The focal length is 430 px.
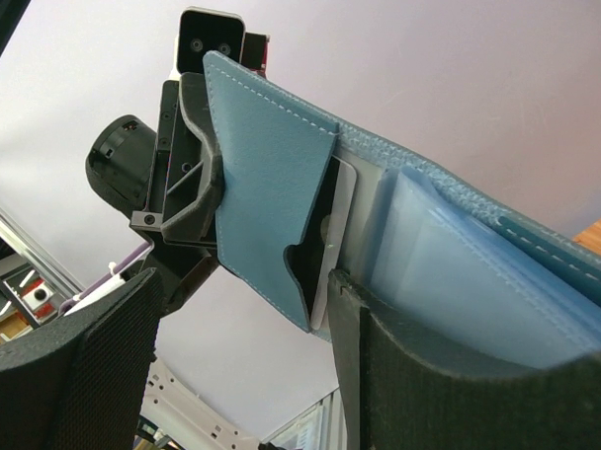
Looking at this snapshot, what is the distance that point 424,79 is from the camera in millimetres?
689

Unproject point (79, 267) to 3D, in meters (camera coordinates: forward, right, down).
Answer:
(0.865, -0.471, 0.092)

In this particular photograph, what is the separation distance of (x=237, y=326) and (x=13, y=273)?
4.126 meters

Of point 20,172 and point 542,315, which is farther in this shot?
point 20,172

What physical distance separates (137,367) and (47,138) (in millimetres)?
839

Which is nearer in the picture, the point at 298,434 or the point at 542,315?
the point at 542,315

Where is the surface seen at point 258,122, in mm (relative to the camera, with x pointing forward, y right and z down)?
(137, -14, -33)

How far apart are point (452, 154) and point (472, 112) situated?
7.1 cm

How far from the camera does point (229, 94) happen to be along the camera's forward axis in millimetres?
138

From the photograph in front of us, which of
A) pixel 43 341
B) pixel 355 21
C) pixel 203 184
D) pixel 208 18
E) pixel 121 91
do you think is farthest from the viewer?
pixel 121 91

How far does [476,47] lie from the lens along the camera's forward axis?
0.666 meters

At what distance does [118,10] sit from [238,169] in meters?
0.714

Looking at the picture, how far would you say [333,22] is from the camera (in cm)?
67.9

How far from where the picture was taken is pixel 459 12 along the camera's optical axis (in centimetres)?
65.5

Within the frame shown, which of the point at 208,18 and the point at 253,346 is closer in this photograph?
the point at 208,18

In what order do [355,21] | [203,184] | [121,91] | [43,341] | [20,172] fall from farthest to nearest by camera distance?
[20,172] > [121,91] > [355,21] > [203,184] > [43,341]

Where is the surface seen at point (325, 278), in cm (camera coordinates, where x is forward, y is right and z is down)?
(14.8, 0.8, 1.8)

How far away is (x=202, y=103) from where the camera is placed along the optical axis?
232mm

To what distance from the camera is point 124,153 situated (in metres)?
0.310

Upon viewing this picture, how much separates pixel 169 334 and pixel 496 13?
32.40 inches

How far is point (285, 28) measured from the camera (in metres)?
0.690

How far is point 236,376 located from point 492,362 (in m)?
0.894

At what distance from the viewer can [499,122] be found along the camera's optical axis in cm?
69.3
